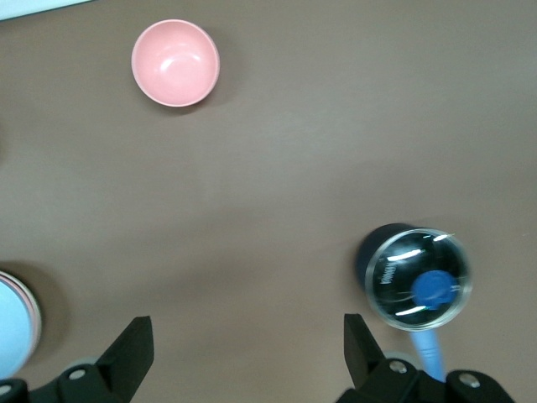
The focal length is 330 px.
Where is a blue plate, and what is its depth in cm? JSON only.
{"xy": [13, 340], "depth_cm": 54.3}
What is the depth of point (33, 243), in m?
0.58
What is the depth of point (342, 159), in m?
0.59
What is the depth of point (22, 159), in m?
0.57
